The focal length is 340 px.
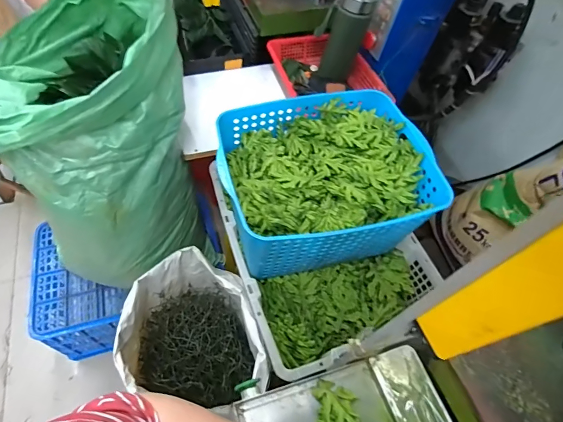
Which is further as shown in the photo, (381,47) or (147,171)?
(381,47)

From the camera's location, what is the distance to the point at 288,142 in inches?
27.03

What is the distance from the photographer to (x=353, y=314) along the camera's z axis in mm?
689

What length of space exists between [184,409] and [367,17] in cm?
80.5

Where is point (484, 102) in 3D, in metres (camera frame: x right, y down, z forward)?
(0.681, -0.372, 1.246)

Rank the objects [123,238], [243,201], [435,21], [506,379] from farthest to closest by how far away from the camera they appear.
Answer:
1. [435,21]
2. [123,238]
3. [243,201]
4. [506,379]

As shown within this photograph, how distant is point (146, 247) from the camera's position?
0.761 m

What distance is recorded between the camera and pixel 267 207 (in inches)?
22.99

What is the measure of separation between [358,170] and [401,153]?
84 mm

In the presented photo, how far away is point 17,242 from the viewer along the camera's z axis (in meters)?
1.376

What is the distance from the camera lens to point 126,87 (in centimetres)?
47.0

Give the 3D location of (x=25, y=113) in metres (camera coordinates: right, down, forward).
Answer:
(-0.363, -0.138, 0.438)

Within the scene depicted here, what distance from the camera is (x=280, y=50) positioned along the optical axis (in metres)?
0.926

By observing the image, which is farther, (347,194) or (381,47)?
(381,47)

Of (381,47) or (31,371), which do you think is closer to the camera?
(381,47)

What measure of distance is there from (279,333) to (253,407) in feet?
0.615

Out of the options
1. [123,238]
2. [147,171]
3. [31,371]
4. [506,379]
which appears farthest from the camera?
[31,371]

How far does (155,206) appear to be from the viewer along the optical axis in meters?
0.681

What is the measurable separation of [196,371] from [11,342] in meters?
0.824

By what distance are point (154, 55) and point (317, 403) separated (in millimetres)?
543

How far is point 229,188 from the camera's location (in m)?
0.534

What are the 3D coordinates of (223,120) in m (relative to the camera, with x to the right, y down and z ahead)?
(-0.110, -0.166, 0.614)

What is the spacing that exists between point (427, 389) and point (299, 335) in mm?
211
